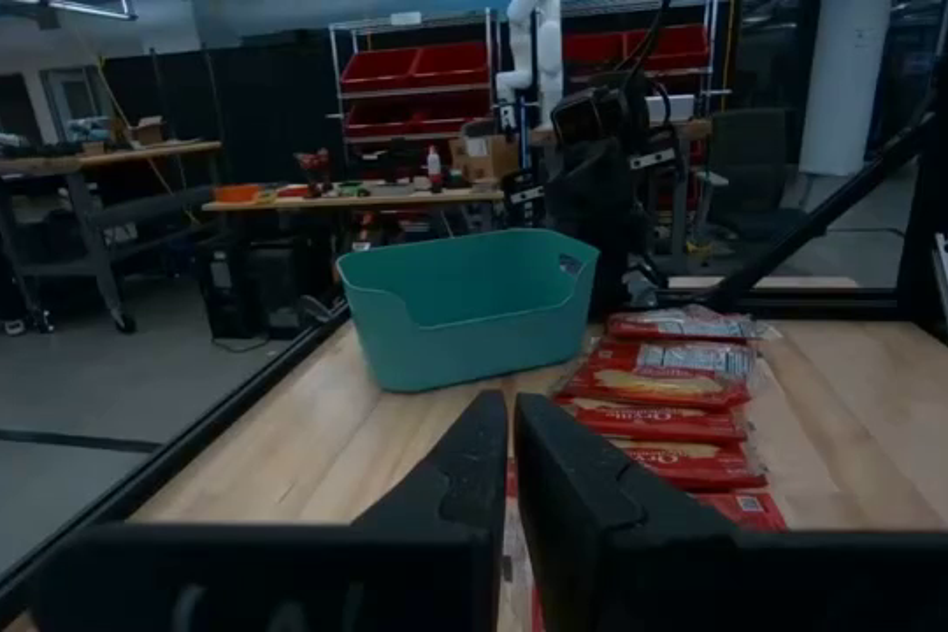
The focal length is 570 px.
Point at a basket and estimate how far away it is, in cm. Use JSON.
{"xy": [467, 304], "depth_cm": 72.4}
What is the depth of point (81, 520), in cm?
40.0
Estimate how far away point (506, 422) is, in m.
0.092
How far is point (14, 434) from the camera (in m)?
2.271
